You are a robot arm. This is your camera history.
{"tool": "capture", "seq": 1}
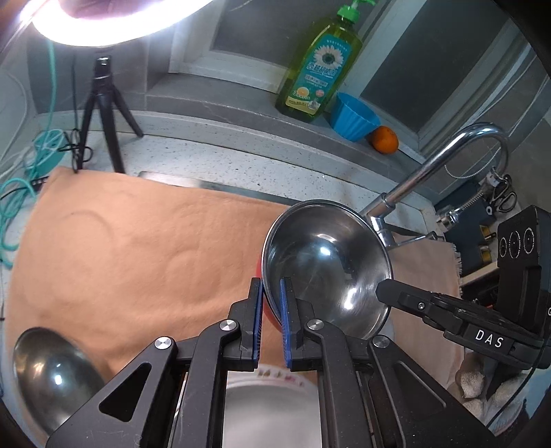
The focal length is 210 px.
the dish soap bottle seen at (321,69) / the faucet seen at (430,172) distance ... 23.5 cm
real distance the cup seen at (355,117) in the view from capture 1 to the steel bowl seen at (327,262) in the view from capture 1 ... 31.9 cm
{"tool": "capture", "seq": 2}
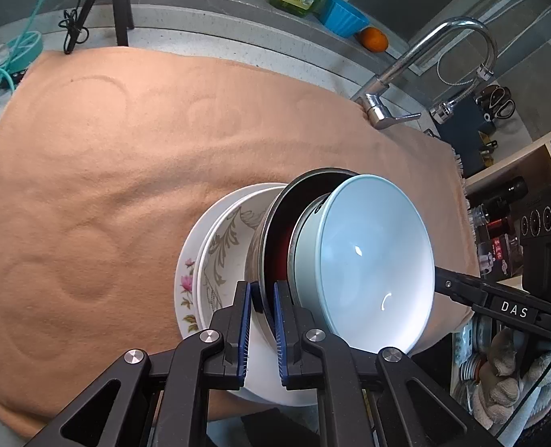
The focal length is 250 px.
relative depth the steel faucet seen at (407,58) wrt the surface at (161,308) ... 12.4 cm
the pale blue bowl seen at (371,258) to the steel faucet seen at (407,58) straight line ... 36.3 cm
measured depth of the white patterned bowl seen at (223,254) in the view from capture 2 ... 17.6 cm
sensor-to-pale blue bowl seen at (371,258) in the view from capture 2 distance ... 16.4 cm
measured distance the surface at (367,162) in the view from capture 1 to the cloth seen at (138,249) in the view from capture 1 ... 46.1 cm
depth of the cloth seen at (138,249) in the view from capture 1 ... 21.3 cm
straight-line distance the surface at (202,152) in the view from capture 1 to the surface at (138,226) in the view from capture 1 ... 19.4 cm
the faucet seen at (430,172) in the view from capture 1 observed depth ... 23.6 cm
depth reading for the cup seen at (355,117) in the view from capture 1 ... 34.5 cm
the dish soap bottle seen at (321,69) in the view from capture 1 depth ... 26.6 cm
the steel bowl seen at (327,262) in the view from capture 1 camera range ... 17.1 cm
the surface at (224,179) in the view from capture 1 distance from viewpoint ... 34.9 cm
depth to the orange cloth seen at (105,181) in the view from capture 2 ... 18.2 cm
